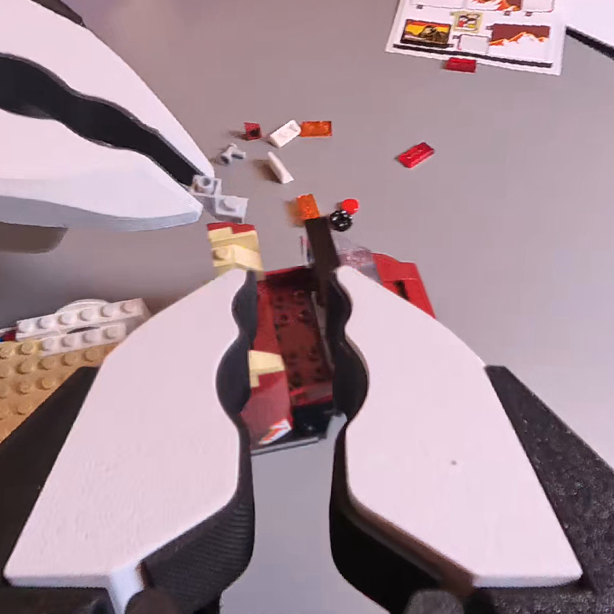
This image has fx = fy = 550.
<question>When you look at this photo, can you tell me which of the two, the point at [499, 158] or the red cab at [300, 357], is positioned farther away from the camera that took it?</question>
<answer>the point at [499, 158]</answer>
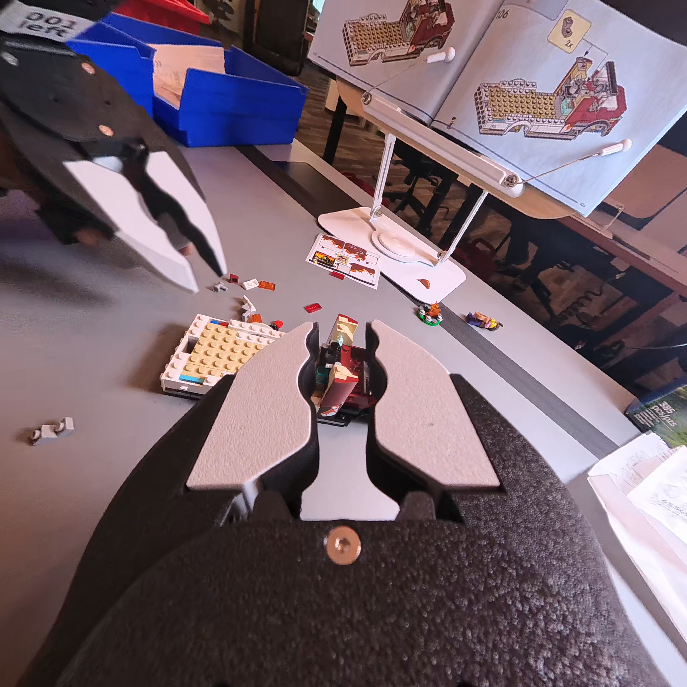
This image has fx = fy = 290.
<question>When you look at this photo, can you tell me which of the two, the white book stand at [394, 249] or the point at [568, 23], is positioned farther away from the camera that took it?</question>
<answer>the white book stand at [394, 249]</answer>
